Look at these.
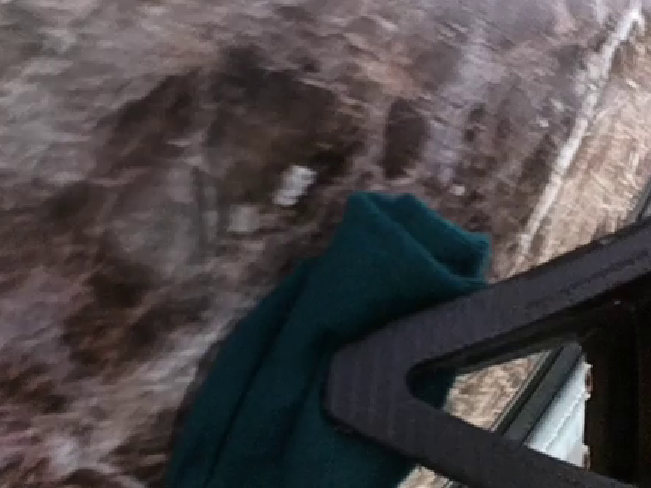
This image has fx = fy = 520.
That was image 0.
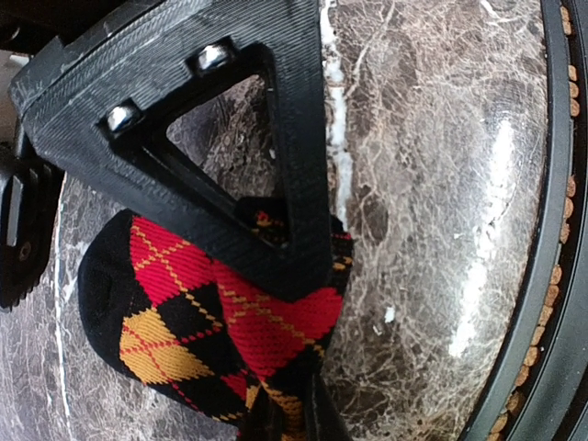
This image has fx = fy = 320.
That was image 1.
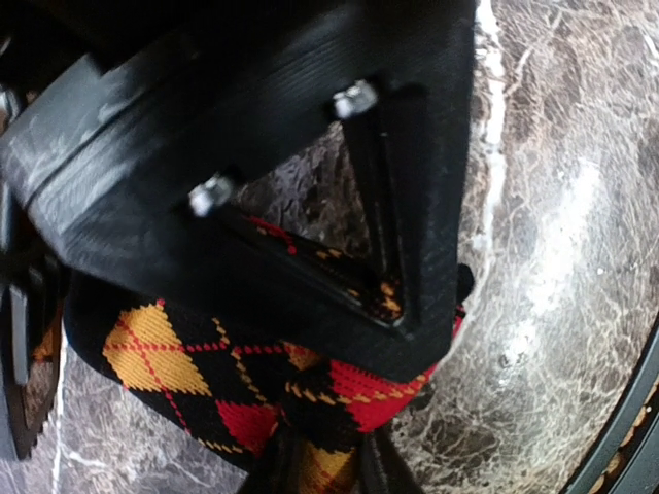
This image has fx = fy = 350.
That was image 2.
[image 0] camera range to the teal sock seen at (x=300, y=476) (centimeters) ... 9.0
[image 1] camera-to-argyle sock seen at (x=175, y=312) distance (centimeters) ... 11.0
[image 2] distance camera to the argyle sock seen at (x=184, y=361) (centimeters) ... 10.3
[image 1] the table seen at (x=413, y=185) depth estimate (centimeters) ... 9.9
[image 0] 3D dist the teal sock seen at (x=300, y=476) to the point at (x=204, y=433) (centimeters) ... 2.0
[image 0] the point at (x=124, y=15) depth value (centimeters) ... 6.4
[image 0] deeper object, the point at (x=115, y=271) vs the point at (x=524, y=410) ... point at (x=524, y=410)
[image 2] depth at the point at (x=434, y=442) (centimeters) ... 9.1
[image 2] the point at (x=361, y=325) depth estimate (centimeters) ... 6.2
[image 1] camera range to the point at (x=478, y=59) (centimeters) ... 9.5
